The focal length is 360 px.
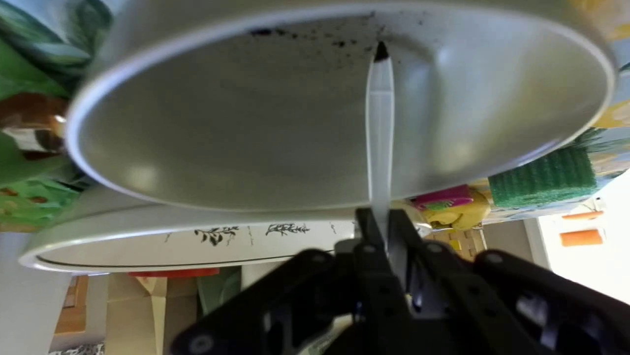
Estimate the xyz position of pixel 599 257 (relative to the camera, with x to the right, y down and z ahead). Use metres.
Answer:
(2.031, 0.567, 2.599)

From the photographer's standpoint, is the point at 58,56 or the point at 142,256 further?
the point at 142,256

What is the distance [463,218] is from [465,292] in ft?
1.335

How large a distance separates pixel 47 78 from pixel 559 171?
0.393m

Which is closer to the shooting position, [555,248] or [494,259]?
[494,259]

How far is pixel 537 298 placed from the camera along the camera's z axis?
10.6 centimetres

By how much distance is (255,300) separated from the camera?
0.311 ft

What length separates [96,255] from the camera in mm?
329

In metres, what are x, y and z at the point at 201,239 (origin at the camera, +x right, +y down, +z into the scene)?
(-0.137, 0.072, 0.428)

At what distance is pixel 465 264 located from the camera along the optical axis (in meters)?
0.104

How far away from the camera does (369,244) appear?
0.403 feet

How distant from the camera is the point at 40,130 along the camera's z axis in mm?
170

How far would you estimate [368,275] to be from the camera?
100mm

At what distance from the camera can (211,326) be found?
8.5 cm

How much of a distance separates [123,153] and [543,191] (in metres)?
0.358

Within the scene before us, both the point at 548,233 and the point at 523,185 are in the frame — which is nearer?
the point at 523,185

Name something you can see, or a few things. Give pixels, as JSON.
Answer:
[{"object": "small white bowl", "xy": [221, 133]}, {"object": "plastic knife", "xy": [380, 124]}]
